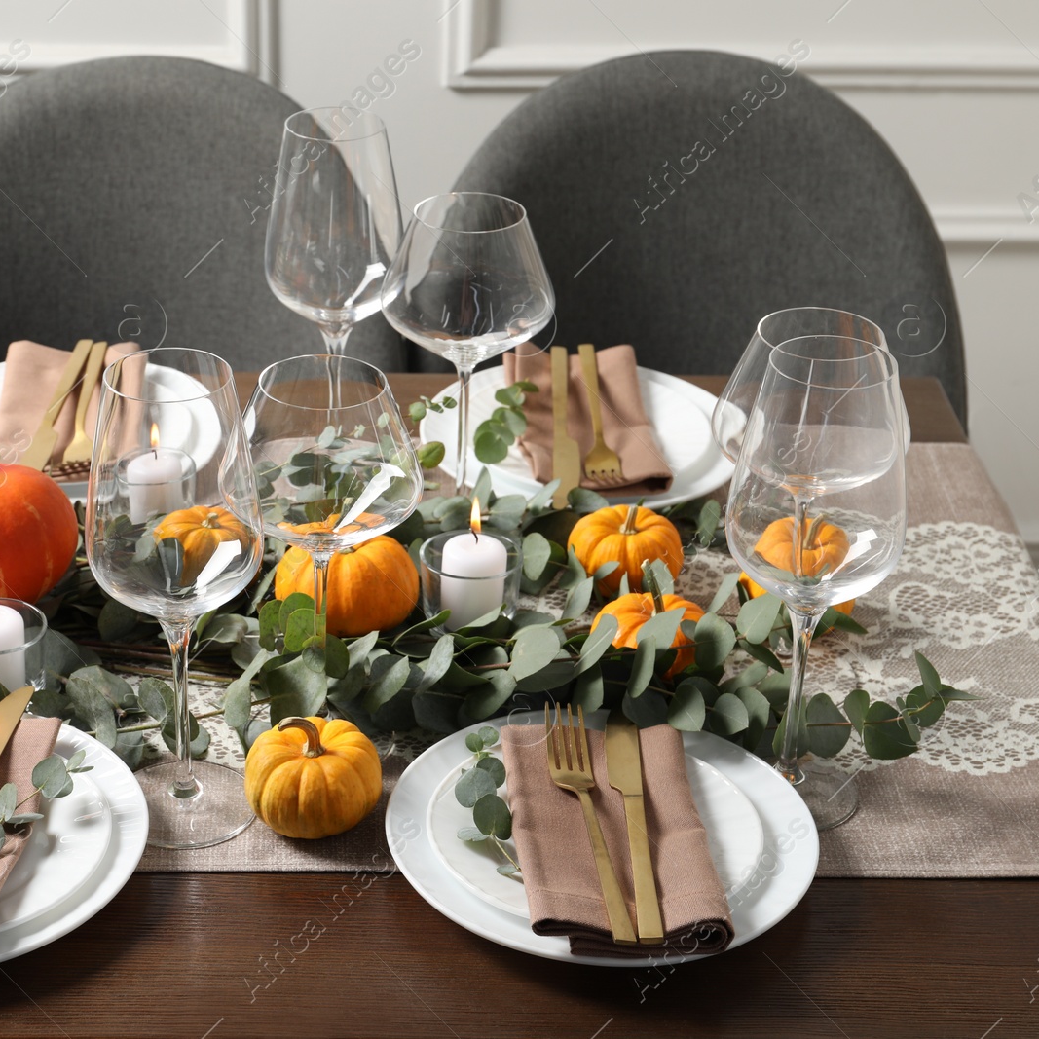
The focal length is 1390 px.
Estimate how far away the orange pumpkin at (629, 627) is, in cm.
99.5
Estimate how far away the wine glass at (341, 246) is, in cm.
123.0
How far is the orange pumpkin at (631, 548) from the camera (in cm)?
112.2
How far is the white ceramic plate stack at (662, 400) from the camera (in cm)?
135.1
